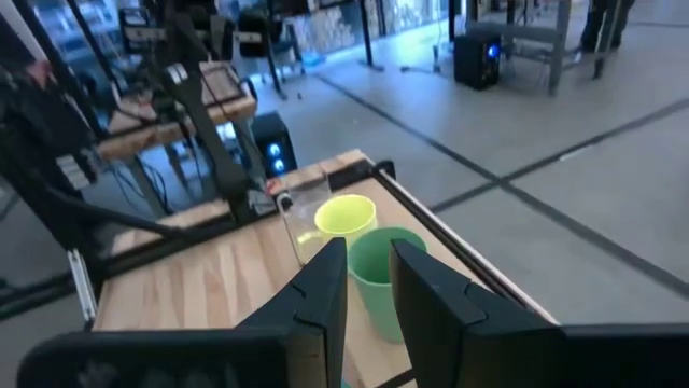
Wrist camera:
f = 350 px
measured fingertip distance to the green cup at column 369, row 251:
29 cm
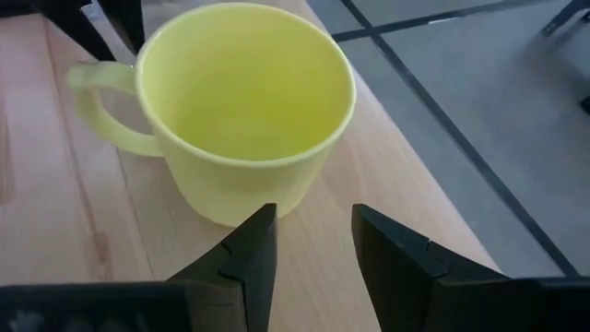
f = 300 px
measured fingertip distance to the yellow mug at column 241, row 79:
9 cm
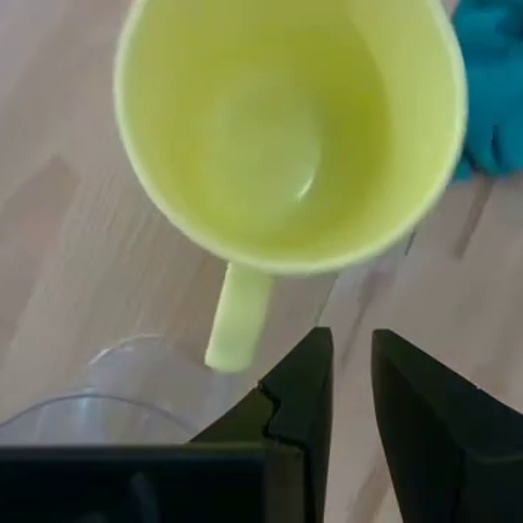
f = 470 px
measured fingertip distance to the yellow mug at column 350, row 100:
8 cm
